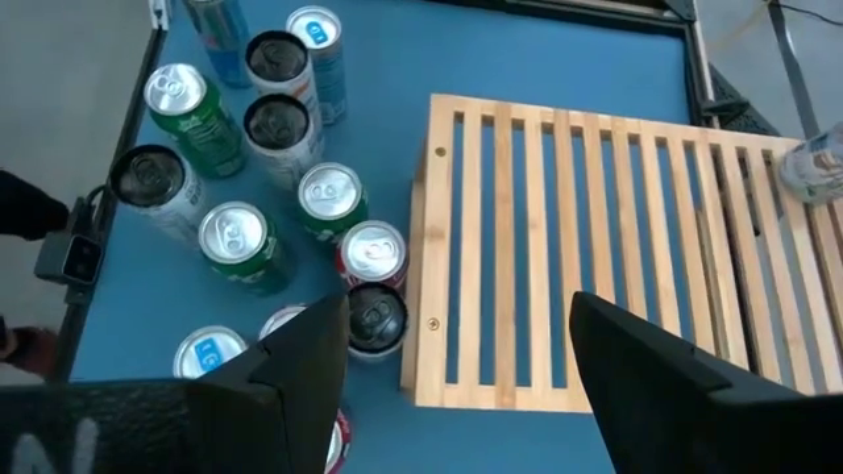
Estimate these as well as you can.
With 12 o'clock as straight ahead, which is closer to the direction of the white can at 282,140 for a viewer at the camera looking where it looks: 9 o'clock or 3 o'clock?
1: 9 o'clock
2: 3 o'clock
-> 1
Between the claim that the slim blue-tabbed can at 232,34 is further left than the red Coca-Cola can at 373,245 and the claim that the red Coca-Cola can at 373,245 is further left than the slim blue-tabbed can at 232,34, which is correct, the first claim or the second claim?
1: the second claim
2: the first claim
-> 2
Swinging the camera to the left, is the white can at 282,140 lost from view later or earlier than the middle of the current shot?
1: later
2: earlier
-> 1
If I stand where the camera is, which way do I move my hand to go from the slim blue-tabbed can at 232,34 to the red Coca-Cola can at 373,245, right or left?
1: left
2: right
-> 2
